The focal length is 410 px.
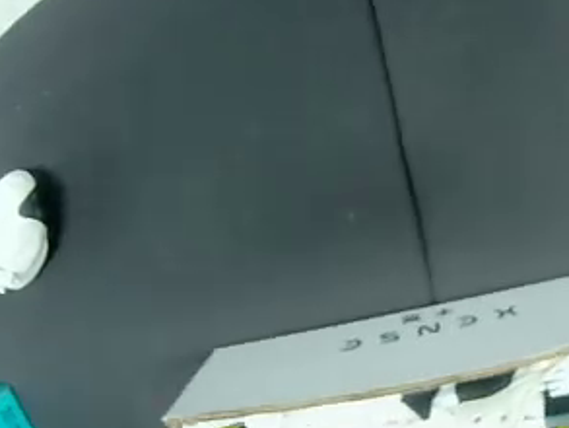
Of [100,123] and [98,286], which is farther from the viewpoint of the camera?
[98,286]

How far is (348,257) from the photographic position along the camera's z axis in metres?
0.298

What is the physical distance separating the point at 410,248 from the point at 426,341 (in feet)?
0.241

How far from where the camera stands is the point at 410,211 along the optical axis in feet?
0.918

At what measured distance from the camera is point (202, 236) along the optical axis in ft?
1.076

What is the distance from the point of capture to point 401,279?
0.290 m

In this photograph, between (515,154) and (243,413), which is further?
(515,154)

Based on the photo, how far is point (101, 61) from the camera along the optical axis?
1.094 ft

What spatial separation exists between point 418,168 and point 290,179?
0.092 m

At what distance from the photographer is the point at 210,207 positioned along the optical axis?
322 mm

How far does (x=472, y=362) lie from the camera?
195mm

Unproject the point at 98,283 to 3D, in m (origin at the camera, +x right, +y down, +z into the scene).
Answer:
(-0.186, 0.057, 0.369)

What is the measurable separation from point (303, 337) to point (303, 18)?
0.239 meters

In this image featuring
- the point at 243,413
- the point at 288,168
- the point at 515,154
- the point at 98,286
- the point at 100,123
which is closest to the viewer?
the point at 243,413

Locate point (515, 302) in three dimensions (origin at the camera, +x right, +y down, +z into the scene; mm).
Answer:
(156, 58, 242)

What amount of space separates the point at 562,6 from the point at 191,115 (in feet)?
0.957

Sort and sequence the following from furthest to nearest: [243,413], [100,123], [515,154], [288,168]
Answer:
1. [100,123]
2. [288,168]
3. [515,154]
4. [243,413]

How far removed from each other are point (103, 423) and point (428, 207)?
1.398 ft

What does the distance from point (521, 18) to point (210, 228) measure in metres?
0.282

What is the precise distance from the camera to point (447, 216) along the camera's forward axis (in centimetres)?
27.3

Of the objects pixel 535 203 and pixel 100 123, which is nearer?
pixel 535 203

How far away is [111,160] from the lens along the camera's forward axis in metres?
0.343

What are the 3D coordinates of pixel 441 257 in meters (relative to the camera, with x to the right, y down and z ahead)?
(0.113, 0.031, 0.279)
